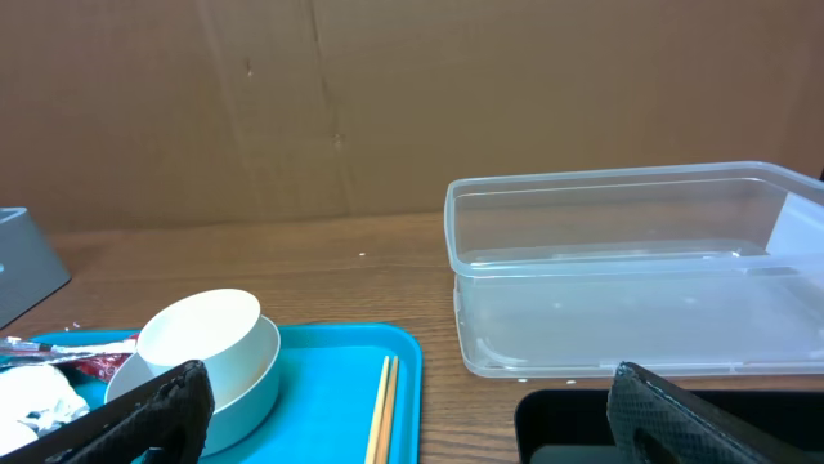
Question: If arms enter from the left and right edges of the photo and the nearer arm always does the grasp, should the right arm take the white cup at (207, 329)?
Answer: No

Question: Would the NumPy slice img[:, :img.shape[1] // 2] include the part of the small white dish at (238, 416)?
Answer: Yes

